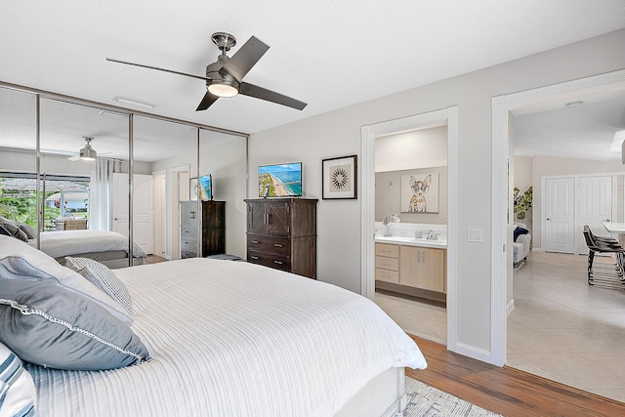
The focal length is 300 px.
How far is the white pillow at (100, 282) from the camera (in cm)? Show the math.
Endpoints: (65, 257), (133, 307)
Physical span ~ 41.5 cm
Span in the image = sqrt((133 - 65)**2 + (307 - 257)**2) = 84 px
Distance = focal length * physical span / span in the image = 300 * 41.5 / 84 = 148.2 cm
